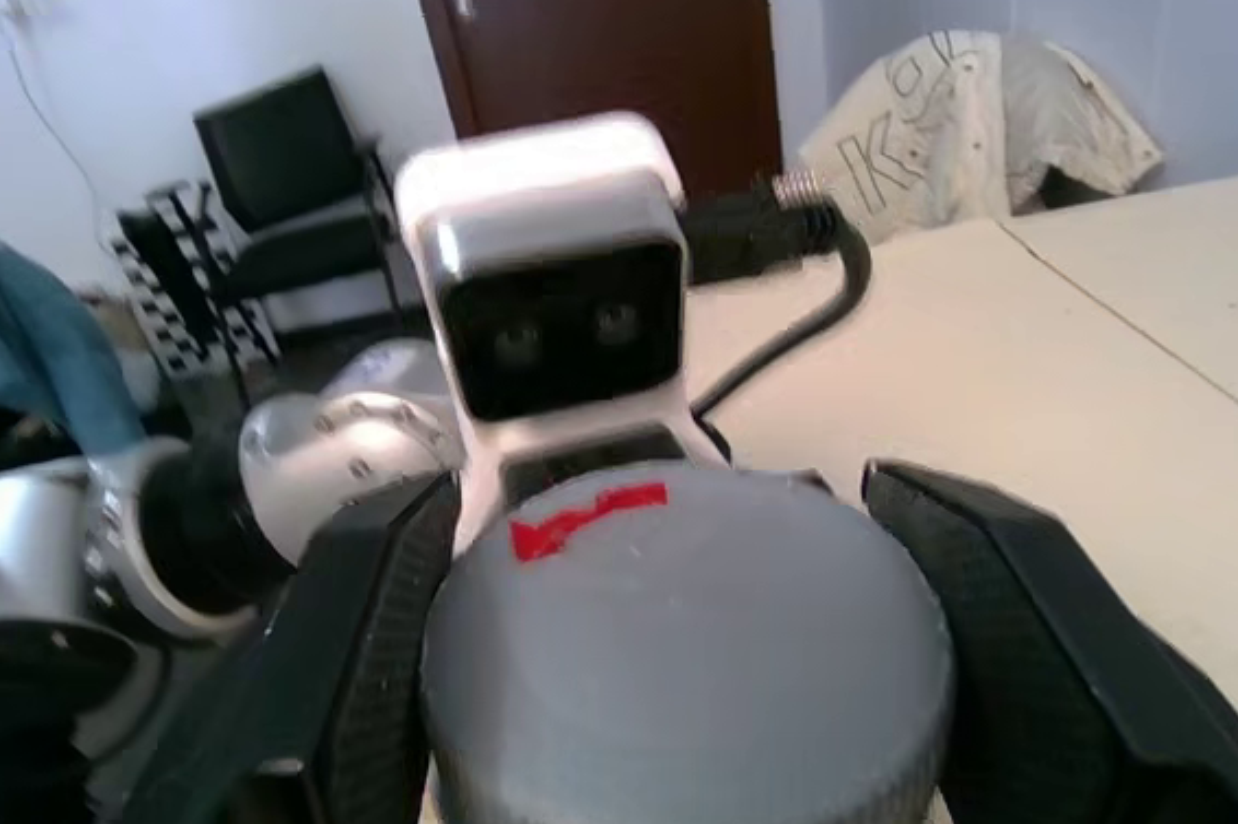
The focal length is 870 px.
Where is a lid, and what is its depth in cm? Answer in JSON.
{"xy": [687, 669], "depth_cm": 7.2}
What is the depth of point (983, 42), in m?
1.17
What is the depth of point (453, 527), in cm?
9.7
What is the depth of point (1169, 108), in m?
0.97
